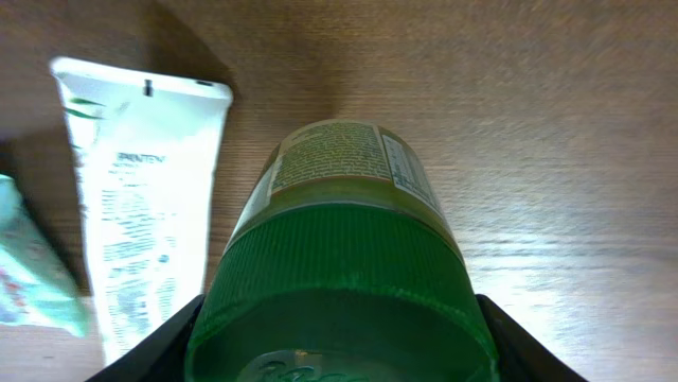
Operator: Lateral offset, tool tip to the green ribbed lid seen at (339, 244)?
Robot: Right: 1 millimeter.
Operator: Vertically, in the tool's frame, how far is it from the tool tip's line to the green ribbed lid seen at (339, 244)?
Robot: Up: 33 millimeters.
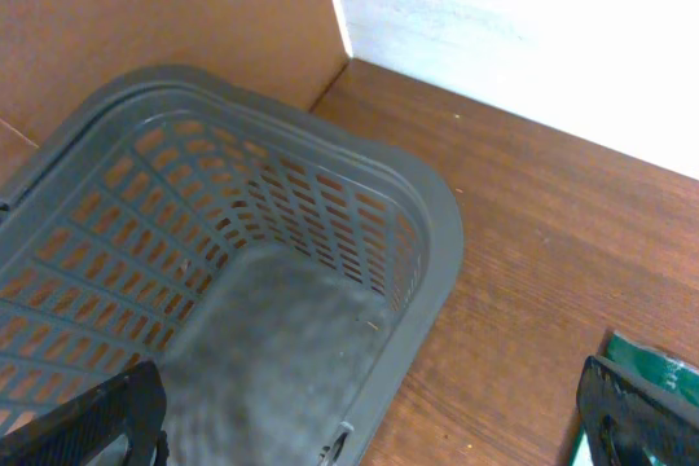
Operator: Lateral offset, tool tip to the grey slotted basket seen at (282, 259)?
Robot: Left: 115 millimeters.
